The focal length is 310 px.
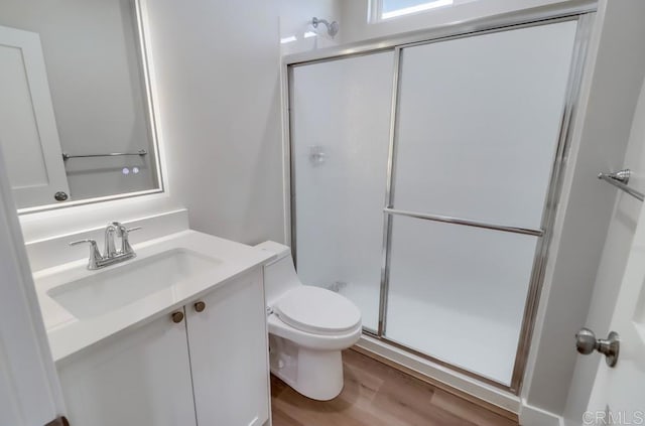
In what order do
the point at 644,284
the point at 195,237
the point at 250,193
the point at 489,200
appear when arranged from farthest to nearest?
the point at 489,200, the point at 250,193, the point at 195,237, the point at 644,284

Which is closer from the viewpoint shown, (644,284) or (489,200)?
(644,284)

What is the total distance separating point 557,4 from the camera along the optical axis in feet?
3.80

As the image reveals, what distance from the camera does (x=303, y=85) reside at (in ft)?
6.69

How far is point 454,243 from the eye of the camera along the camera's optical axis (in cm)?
231

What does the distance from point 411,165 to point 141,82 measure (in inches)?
71.1

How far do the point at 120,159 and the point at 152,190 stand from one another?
0.56 feet

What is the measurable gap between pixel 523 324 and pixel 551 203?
0.62 m

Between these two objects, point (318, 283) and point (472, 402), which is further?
point (318, 283)

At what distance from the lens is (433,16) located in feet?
6.94

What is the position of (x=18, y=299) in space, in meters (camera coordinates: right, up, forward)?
(-0.35, -0.10, 0.36)

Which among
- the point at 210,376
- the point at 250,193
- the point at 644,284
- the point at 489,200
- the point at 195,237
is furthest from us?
the point at 489,200

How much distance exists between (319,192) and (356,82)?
90cm

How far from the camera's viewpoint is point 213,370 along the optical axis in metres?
1.03

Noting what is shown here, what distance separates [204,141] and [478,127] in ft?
5.71

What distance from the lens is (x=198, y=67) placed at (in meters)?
1.43

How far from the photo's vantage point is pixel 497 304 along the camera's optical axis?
2.20 metres

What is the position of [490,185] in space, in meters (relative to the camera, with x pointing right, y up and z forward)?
(1.16, 0.19, 2.15)

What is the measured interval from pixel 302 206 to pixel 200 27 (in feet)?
4.03

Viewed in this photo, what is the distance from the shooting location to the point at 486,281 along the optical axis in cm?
224

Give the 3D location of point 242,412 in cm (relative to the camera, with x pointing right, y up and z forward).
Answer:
(-31, -77, 120)

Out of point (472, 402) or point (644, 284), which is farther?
point (472, 402)

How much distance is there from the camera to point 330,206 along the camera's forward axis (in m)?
2.58
